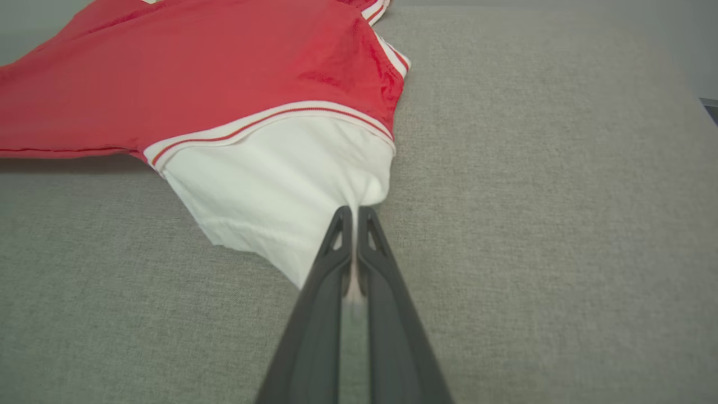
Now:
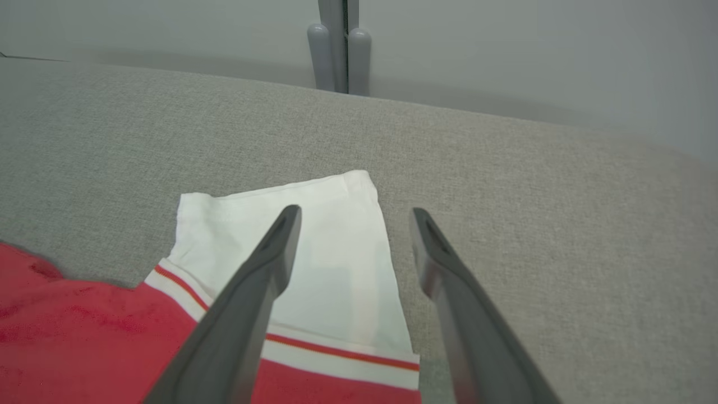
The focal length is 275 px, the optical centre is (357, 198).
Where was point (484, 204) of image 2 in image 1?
[418, 32]
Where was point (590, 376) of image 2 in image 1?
[503, 108]
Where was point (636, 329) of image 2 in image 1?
[540, 84]
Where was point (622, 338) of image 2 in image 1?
[529, 88]
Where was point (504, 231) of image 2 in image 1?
[433, 43]
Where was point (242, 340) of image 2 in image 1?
on the gripper
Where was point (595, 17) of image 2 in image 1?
out of view
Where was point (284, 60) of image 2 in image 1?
hidden
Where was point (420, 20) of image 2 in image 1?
out of view
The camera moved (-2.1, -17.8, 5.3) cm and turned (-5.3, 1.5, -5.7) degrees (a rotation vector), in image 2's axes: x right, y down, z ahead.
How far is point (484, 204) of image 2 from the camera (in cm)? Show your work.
Match in image 1: (418, 32)
Lens distortion: small
With the camera's turn undone = (418, 32) rotated by (5.3, -1.5, 5.7) degrees = (432, 4)
Shift in y = 4 − 204 = -200 px
Pixels from centre = 4 − 198 = -194 px
Depth = (focal length × move down − pixels from centre × move ahead) / shift = (275 × (-17.8) − (-194) × 5.3) / (-200) = (-4895 − (-1028.2)) / (-200) = -3866.8 / (-200) = 19.3 cm
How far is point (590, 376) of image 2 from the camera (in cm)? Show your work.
Match in image 1: (503, 108)
Lens distortion: too large to triangulate
Depth by eye ≈ 14.9 cm
